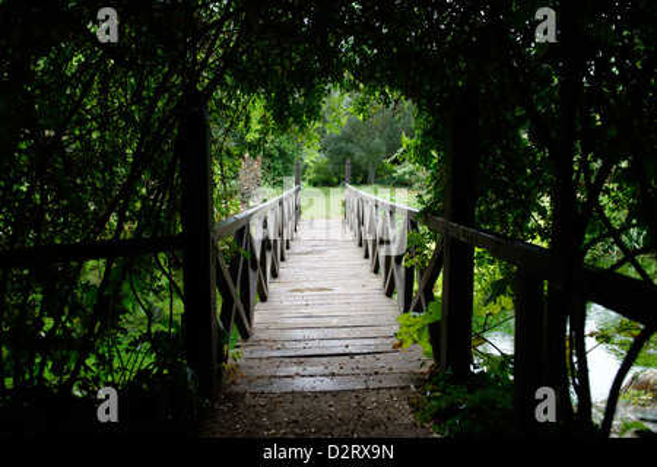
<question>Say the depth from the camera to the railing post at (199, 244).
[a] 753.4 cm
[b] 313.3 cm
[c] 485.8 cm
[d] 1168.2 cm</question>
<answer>b</answer>
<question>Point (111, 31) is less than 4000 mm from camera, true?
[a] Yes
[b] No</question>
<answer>a</answer>
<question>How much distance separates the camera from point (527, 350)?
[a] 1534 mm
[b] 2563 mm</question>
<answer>b</answer>
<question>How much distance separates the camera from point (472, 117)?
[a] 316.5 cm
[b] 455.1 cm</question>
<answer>a</answer>
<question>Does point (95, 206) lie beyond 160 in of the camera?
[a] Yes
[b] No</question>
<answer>b</answer>
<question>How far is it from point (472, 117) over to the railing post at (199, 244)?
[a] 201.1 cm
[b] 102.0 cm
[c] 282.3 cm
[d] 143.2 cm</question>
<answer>a</answer>
